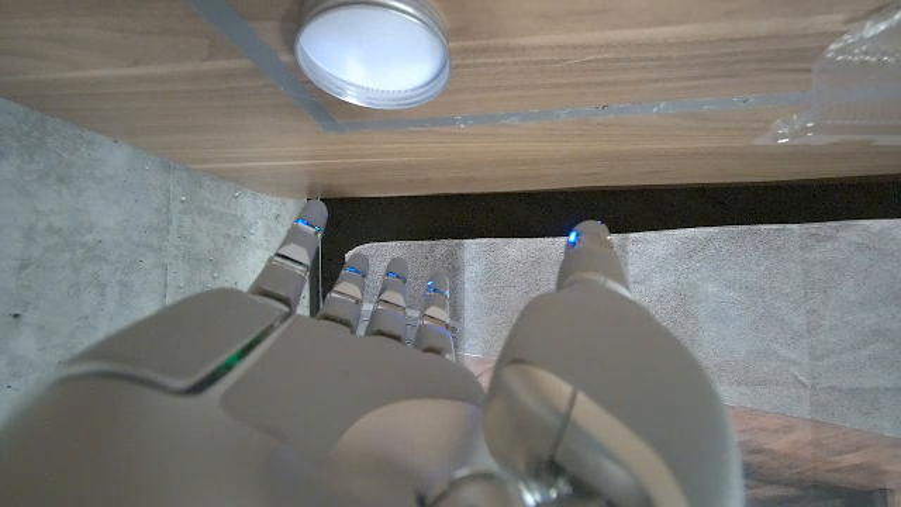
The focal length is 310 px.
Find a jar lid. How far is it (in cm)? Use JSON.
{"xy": [372, 51], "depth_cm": 17.5}
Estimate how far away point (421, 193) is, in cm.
51.1
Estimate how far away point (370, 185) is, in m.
0.463
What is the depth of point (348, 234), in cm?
54.0
